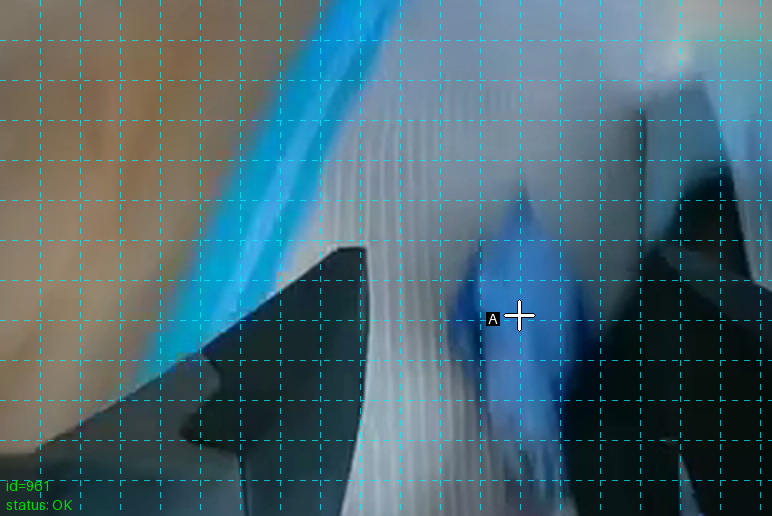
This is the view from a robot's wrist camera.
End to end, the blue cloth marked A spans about 2 in.
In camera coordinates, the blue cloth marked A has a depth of 6 in.
